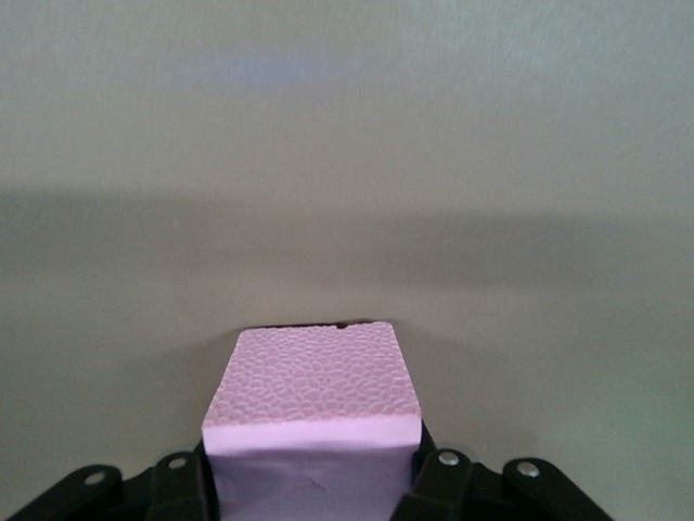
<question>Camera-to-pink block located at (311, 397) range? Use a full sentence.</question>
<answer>The camera's distance to the pink block located at (311, 397) comes out to 4.9 in.</answer>
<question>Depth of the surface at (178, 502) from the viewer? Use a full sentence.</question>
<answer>The camera sees the surface at (178, 502) at a depth of 3.5 in.</answer>
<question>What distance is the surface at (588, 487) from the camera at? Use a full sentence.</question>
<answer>In camera coordinates, the surface at (588, 487) has a depth of 8.6 in.</answer>
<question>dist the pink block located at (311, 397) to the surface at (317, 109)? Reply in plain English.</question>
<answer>Straight-line distance, the pink block located at (311, 397) to the surface at (317, 109): 3.8 in.</answer>
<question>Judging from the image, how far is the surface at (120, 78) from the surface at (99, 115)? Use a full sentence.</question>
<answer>The Euclidean distance from the surface at (120, 78) to the surface at (99, 115) measures 0.6 in.</answer>
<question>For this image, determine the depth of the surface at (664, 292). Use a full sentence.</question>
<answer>The surface at (664, 292) appears at a camera distance of 7.5 in.</answer>
